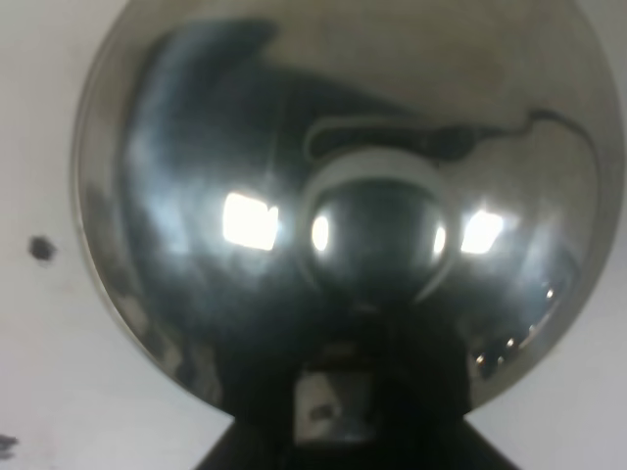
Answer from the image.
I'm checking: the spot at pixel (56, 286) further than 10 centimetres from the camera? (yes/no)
Yes
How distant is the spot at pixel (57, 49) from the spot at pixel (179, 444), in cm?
15.7 centimetres
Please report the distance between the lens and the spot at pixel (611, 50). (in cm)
21.6 centimetres
